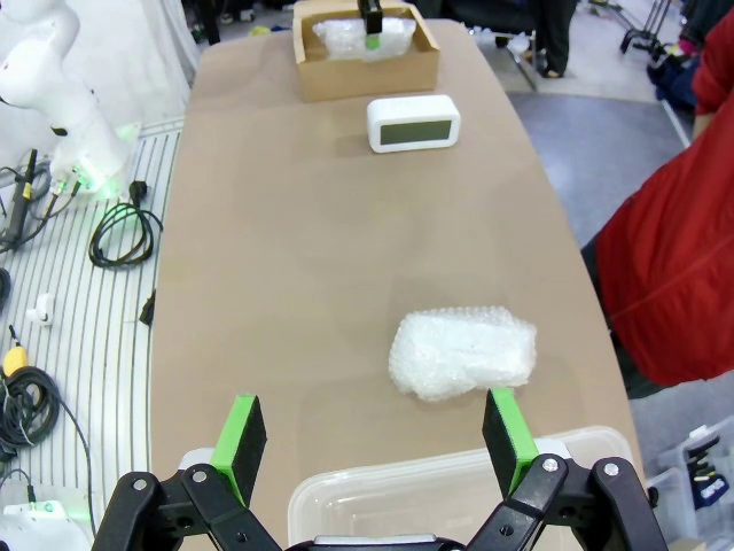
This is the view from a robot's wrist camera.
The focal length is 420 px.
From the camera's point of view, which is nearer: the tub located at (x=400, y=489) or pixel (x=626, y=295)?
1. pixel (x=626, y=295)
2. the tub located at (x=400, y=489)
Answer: 2. the tub located at (x=400, y=489)
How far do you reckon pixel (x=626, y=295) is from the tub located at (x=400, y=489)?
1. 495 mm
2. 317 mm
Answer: 1. 495 mm
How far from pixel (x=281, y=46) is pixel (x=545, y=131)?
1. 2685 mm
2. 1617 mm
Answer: 2. 1617 mm
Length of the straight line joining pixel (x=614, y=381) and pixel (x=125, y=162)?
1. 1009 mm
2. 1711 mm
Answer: 1. 1009 mm
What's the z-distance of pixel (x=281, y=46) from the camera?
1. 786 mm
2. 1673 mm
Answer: 1. 786 mm
